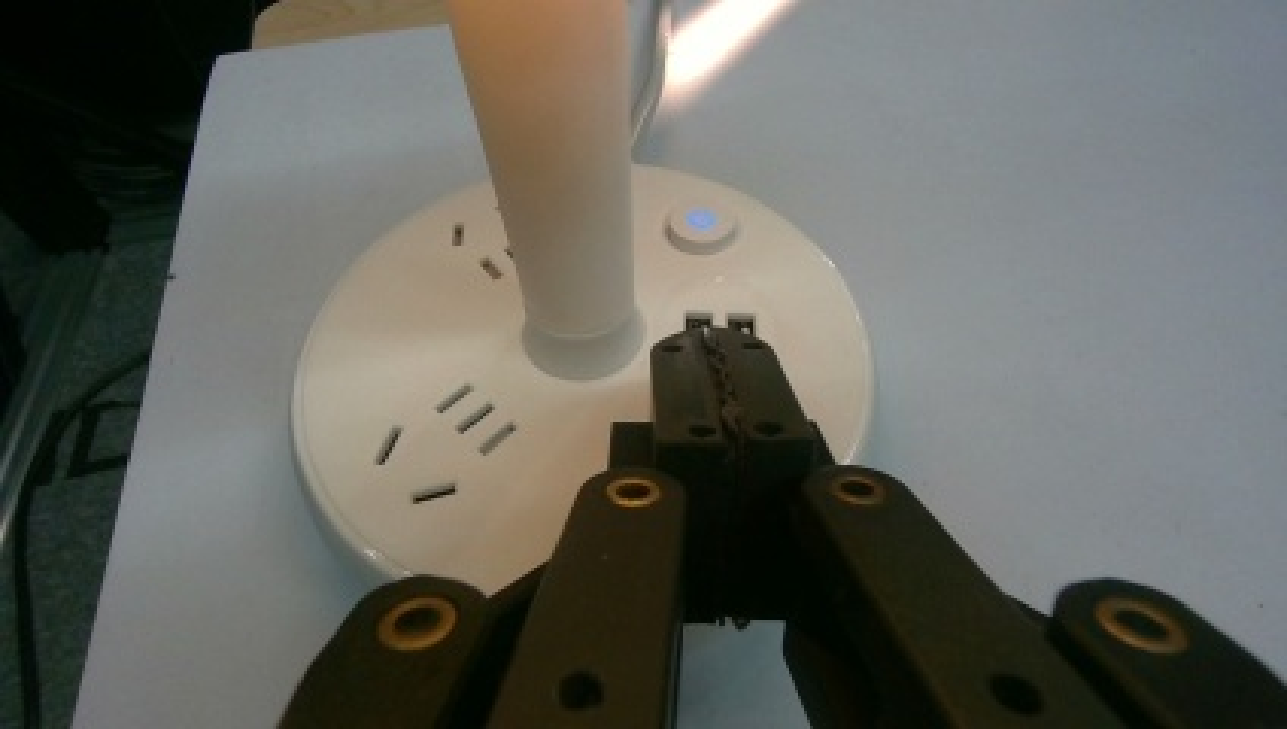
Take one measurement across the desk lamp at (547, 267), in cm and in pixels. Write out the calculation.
True size ≈ 10.5 cm
Edge pixels: (299, 361), (743, 194)
Size in pixels = sqrt((743 - 299)^2 + (361 - 194)^2) = 474 px
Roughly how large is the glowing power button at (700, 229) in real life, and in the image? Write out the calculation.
True size ≈ 1.4 cm
Edge pixels: (669, 229), (733, 229)
Size in pixels = 733 - 669 = 64 px
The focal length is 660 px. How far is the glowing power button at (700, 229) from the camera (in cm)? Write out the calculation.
Distance = focal length * true size / size in pixels = 660 * 1.4 / 64 = 14.4 cm
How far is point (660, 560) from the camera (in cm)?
6.2
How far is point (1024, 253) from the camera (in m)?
0.189
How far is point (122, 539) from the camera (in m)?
0.143
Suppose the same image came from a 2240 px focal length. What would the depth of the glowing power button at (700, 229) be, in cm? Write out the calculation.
Distance = focal length * true size / size in pixels = 2240 * 1.4 / 64 = 49.0 cm
